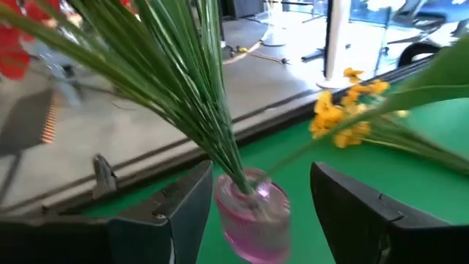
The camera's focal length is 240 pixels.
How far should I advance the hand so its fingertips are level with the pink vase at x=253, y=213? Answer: 1.2 inches
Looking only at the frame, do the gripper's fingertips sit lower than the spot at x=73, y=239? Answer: no
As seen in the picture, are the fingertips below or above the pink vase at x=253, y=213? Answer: above
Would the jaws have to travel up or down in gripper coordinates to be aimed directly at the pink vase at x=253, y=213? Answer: down
